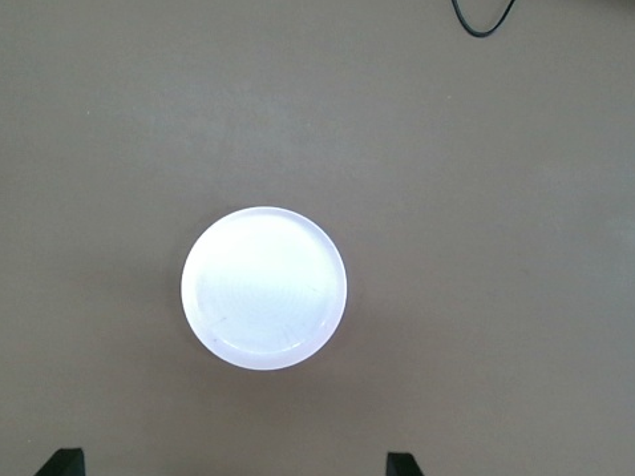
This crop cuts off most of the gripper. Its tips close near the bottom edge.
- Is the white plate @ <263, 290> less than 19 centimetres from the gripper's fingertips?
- No
